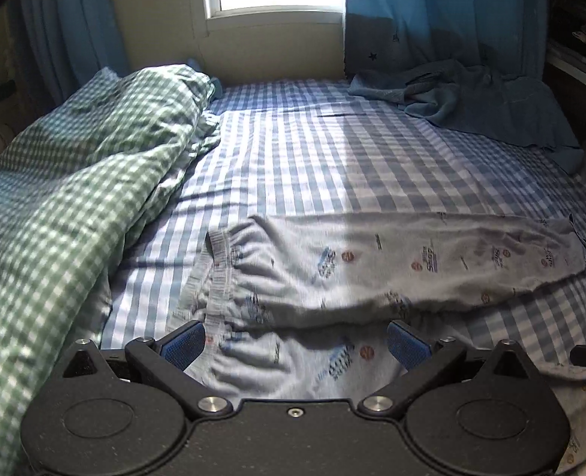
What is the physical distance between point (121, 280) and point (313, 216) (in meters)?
0.31

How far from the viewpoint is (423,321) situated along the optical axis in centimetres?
30.1

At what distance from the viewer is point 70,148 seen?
1.378 feet

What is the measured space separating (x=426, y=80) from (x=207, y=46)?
0.79 metres

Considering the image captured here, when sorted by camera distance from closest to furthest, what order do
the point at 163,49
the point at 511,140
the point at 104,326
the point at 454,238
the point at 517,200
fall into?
1. the point at 104,326
2. the point at 454,238
3. the point at 517,200
4. the point at 511,140
5. the point at 163,49

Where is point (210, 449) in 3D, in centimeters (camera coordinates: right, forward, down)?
(-1.7, 4.3, 4.1)

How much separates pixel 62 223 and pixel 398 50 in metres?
1.18

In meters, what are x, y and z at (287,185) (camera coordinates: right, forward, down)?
(-0.010, 0.495, -0.093)

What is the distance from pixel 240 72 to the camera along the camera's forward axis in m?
0.92

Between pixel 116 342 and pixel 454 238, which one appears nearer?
pixel 116 342

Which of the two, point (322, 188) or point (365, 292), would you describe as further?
point (322, 188)

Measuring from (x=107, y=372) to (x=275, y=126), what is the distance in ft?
2.24

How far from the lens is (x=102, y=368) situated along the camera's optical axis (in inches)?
2.54

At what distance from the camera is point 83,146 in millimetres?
423

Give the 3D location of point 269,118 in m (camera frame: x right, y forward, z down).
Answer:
(-0.064, 0.703, -0.318)

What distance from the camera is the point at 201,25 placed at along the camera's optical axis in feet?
2.49

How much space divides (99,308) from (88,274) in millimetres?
53

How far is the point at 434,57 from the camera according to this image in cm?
88.3

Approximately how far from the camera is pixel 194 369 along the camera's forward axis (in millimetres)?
267

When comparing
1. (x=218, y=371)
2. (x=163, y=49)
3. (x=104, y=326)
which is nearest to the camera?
(x=218, y=371)

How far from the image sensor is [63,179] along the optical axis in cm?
37.2

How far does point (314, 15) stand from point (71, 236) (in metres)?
0.99

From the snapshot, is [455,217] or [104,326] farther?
[455,217]
